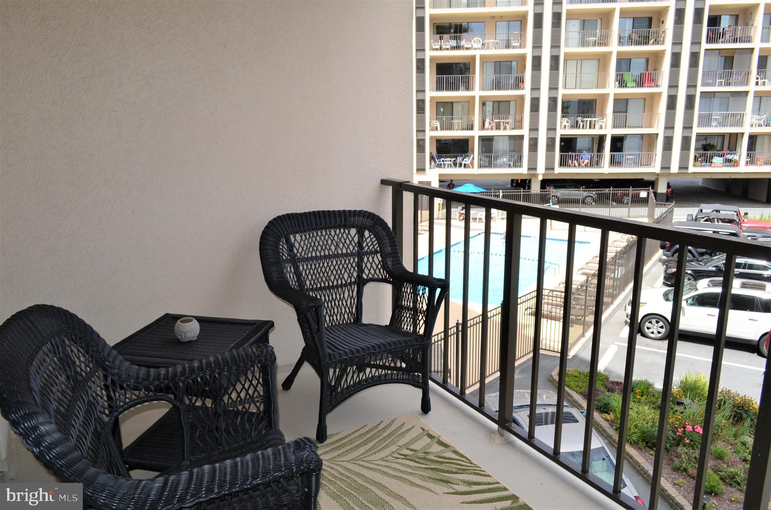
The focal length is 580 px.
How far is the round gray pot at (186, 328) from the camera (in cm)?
224.8
